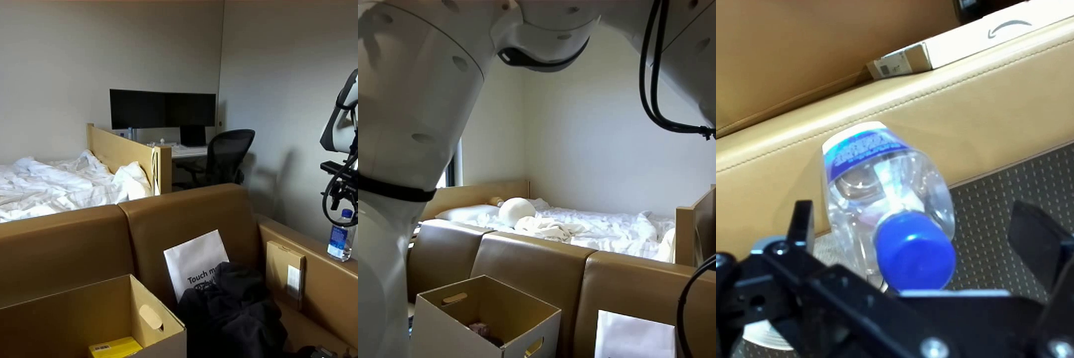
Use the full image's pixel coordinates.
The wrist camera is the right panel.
In terms of depth, which comes first from the camera: the bottle at 891,186 or the sofa armrest at 735,199? Tell me briefly.
Answer: Going with the bottle.
Estimate the camera's range to the spot at pixel 1003,215. Tell me briefly.
Answer: Close to 1028 mm.
Next, the distance between the bottle at 891,186 and the spot at pixel 1068,94. Tell me briefly.
Answer: Approximately 200 mm.
What's the depth to the spot at pixel 988,280? Tell me briefly.
Answer: Maybe 1069 mm.
The spot at pixel 889,220 closer than the spot at pixel 1068,94?
Answer: yes
